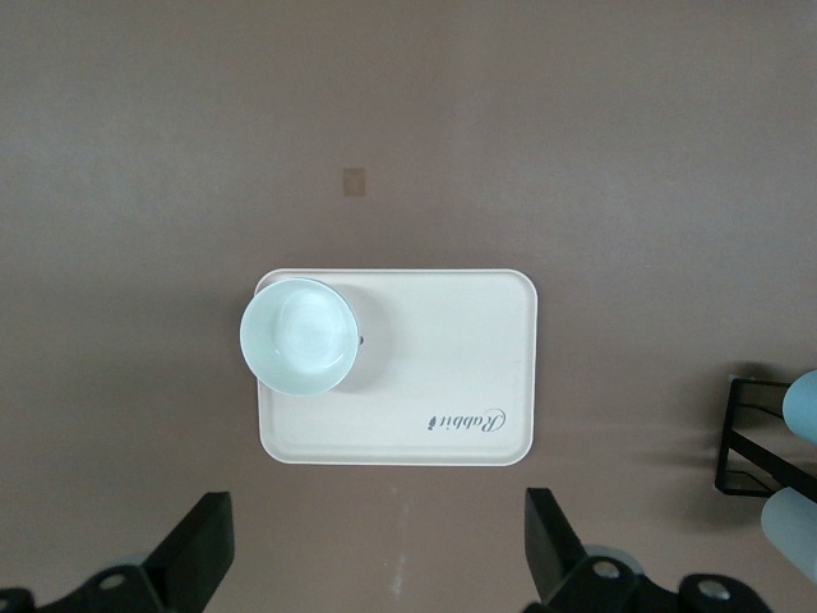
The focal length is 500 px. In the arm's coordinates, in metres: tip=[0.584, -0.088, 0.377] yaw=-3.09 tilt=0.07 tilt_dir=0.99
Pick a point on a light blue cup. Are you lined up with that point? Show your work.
Light blue cup: pixel (299, 325)
Where the gripper would land: (417, 318)
Offset right in the image ≈ -0.126 m
Offset up in the image ≈ -0.001 m
Image right, in the arm's axes = (cos(yaw), sin(yaw)) = (cos(-3.09), sin(-3.09)) = (-0.999, -0.052)
Image up, in the arm's axes = (-sin(yaw), cos(yaw)) = (0.052, -0.999)
Move = offset right * image right + offset up * image up = -0.126 * (-0.999, -0.052) + (-0.001) * (0.052, -0.999) = (0.126, 0.008) m
Goal = tip + move = (0.584, -0.088) + (0.126, 0.008) = (0.710, -0.080) m
Length of the move = sqrt(0.126^2 + 0.008^2) = 0.126 m
Lined up (within 0.02 m)? 0.126 >= 0.02, so no
